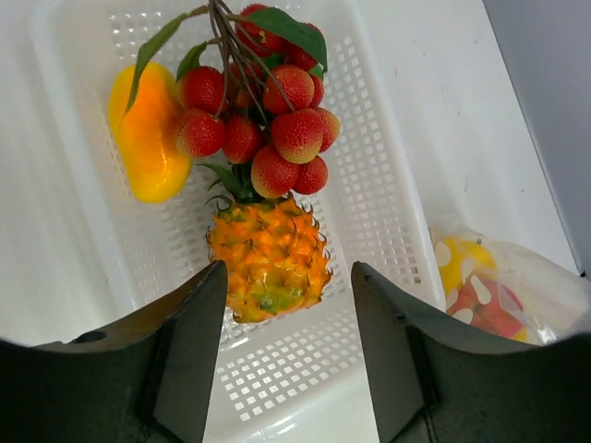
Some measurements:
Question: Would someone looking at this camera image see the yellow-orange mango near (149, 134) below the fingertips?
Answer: no

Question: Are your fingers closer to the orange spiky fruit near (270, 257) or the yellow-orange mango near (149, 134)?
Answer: orange spiky fruit

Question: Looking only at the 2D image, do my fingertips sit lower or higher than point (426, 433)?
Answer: higher

